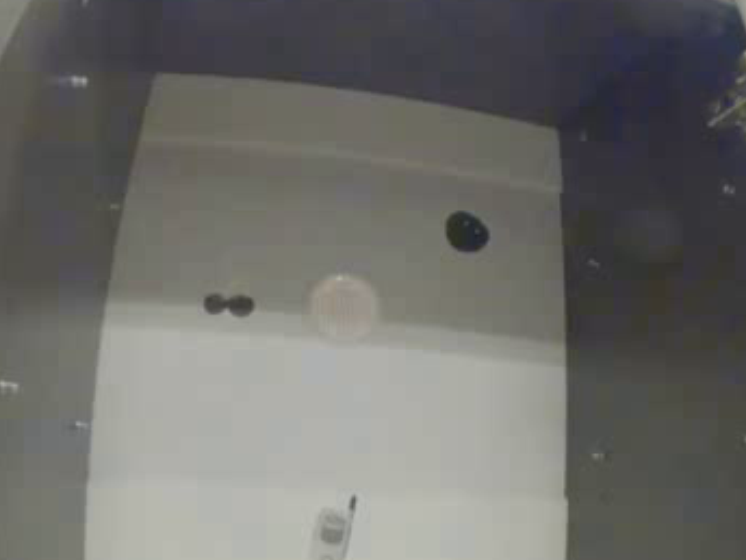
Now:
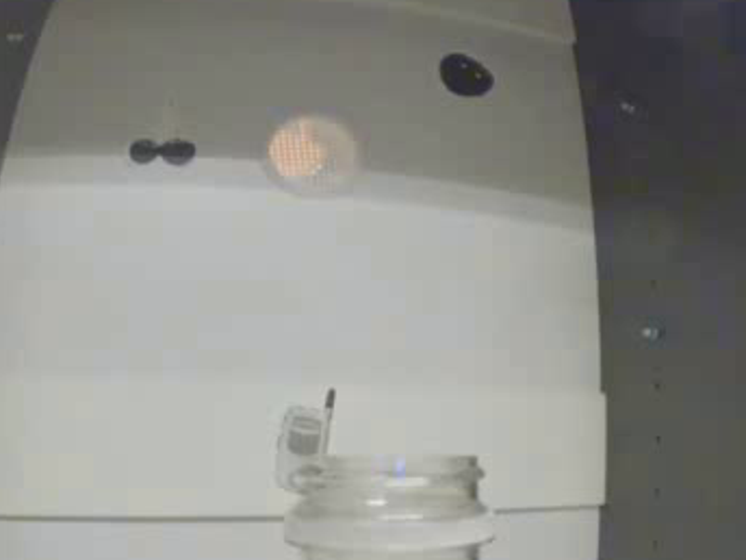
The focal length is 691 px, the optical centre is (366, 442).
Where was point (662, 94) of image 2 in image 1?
[620, 256]
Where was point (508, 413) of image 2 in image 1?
[490, 516]
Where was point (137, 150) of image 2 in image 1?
[209, 303]
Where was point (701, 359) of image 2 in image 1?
[632, 476]
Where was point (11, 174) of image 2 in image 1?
[112, 318]
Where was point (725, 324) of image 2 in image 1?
[648, 451]
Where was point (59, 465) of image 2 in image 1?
[152, 545]
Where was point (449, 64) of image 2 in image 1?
[454, 222]
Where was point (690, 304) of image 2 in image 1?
[627, 433]
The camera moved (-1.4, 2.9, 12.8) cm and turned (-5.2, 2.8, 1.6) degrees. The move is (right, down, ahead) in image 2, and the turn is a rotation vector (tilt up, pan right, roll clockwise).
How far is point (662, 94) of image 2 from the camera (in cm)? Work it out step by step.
Same point in image 1: (620, 256)
Lens distortion: too large to triangulate
Estimated depth ~ 32.9 cm
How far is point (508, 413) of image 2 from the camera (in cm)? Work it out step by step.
Same point in image 1: (490, 516)
Lens distortion: too large to triangulate
Estimated depth ~ 39.0 cm
